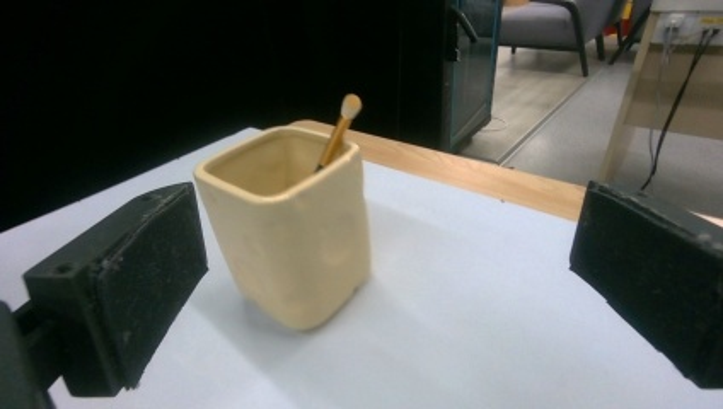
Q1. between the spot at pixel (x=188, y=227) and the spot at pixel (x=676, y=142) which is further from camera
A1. The spot at pixel (x=676, y=142).

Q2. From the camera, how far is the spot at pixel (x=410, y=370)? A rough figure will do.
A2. About 9 inches.

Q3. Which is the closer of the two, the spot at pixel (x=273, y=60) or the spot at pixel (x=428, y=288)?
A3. The spot at pixel (x=428, y=288).

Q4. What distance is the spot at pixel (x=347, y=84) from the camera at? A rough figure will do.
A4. About 58 inches.

